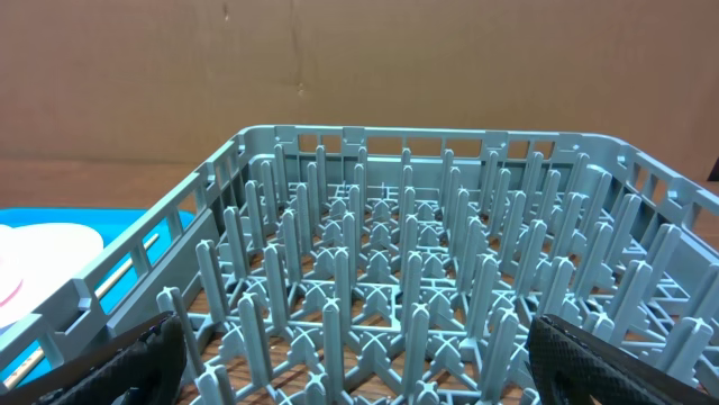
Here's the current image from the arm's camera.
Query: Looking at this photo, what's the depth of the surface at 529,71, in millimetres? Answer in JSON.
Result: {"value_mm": 525}
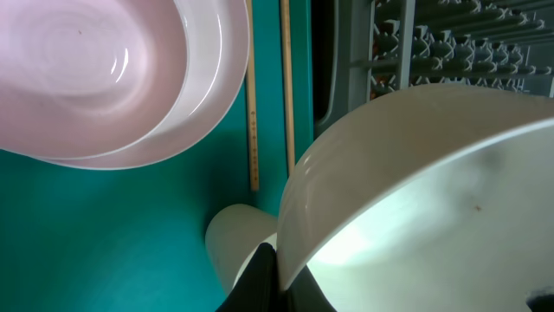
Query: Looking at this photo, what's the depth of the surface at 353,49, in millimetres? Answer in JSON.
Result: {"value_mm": 233}
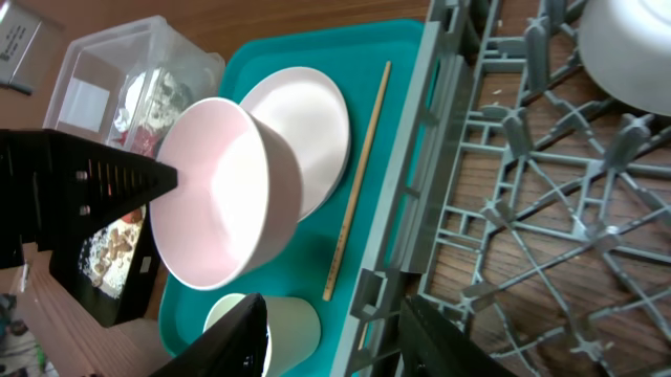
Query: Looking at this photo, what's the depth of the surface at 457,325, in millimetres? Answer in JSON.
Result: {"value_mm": 241}
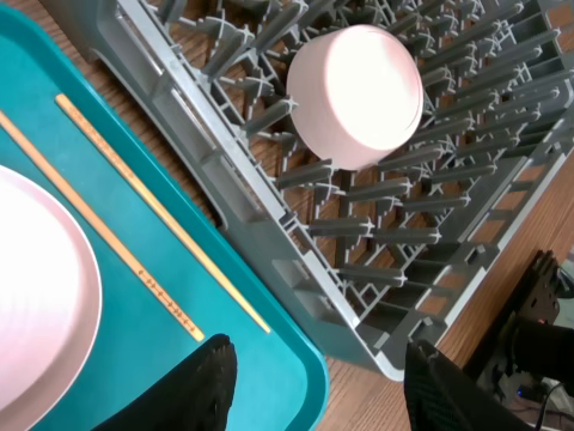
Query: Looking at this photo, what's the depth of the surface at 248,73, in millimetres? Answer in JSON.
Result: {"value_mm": 343}
